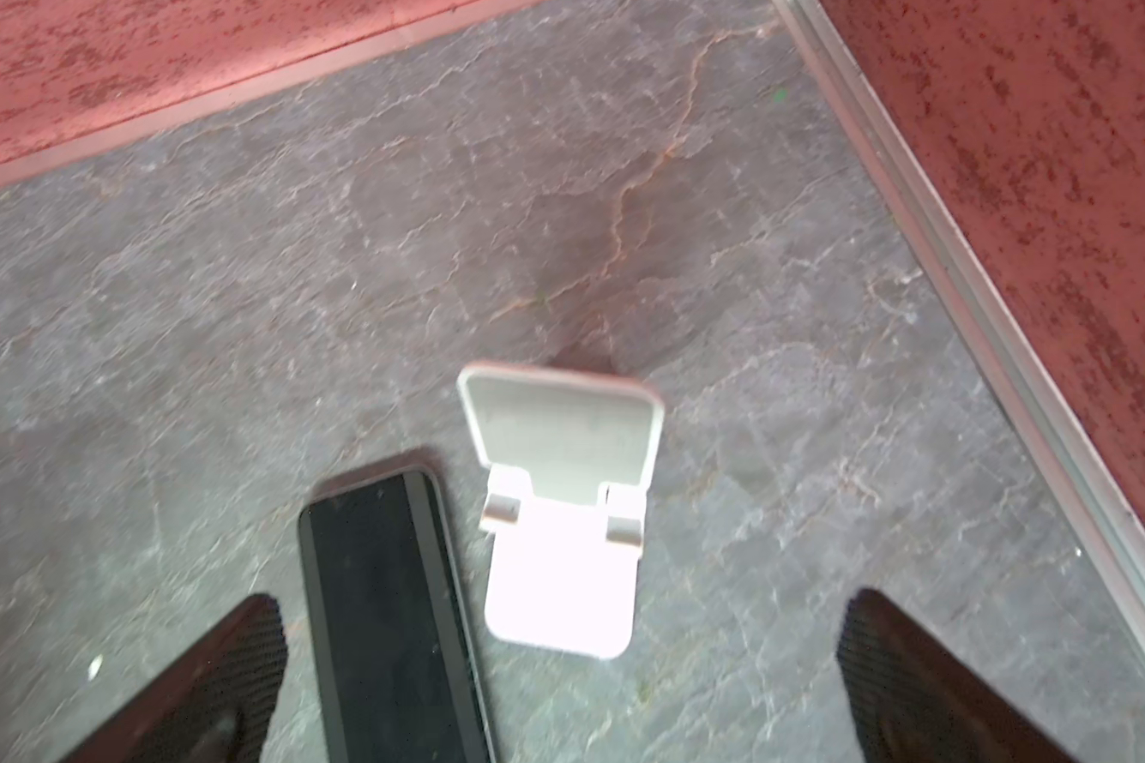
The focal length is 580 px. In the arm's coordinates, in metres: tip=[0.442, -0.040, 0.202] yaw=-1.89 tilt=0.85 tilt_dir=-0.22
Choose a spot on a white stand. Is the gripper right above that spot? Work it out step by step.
White stand: pixel (566, 430)
Where the gripper would land: (595, 576)
Gap right in the image ~ -0.003 m
Gap up in the image ~ 0.045 m
Image right, in the arm's axes = (cos(yaw), sin(yaw)) = (cos(-1.89), sin(-1.89)) = (-0.314, -0.949)
Image up, in the arm's axes = (-sin(yaw), cos(yaw)) = (0.949, -0.314)
Move = gap right * image right + gap up * image up = -0.003 * (-0.314, -0.949) + 0.045 * (0.949, -0.314) = (0.044, -0.011) m
Goal = tip + move = (0.442, -0.040) + (0.044, -0.011) = (0.486, -0.051) m
Length of the move = sqrt(0.044**2 + (-0.011)**2) = 0.045 m
Lined up (within 0.02 m)? 0.045 >= 0.02, so no
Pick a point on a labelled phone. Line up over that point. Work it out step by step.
Labelled phone: pixel (406, 727)
Where the gripper would land: (595, 576)
Gap right in the image ~ -0.083 m
Gap up in the image ~ -0.056 m
Image right, in the arm's axes = (cos(yaw), sin(yaw)) = (cos(-1.89), sin(-1.89)) = (-0.314, -0.949)
Image up, in the arm's axes = (-sin(yaw), cos(yaw)) = (0.949, -0.314)
Move = gap right * image right + gap up * image up = -0.083 * (-0.314, -0.949) + (-0.056) * (0.949, -0.314) = (-0.027, 0.096) m
Goal = tip + move = (0.442, -0.040) + (-0.027, 0.096) = (0.415, 0.056) m
Length of the move = sqrt((-0.027)**2 + 0.096**2) = 0.100 m
Lined up already (within 0.02 m)? 0.100 >= 0.02, so no
